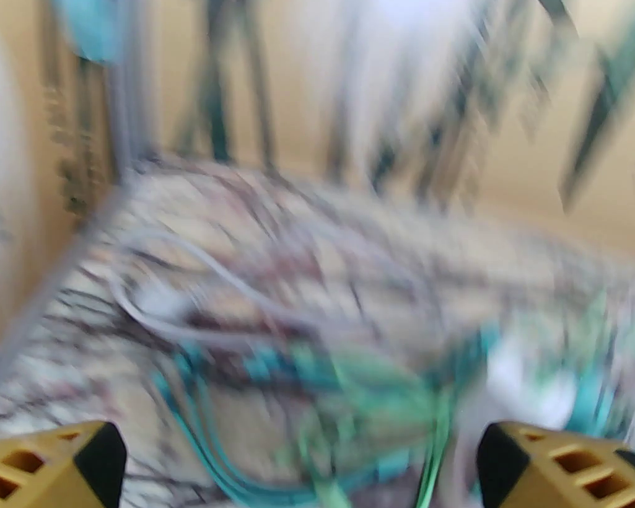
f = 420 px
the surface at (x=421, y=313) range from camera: 0.321 m
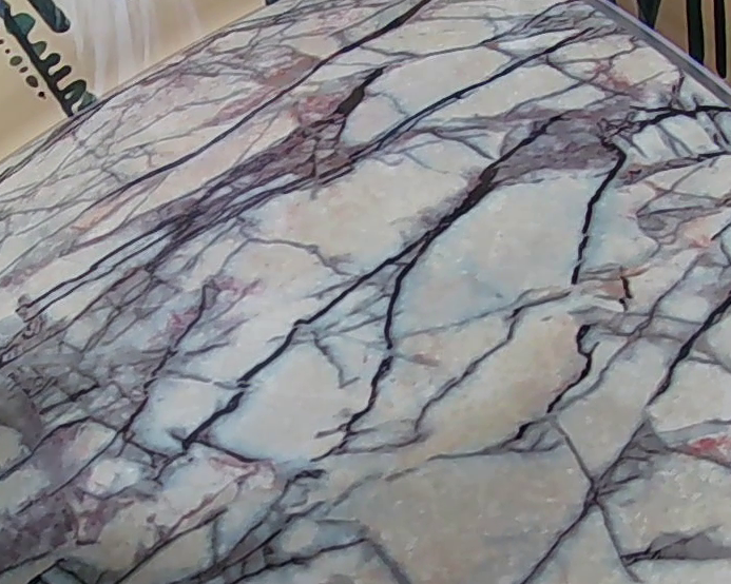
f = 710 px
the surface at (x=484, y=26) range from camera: 0.439 m
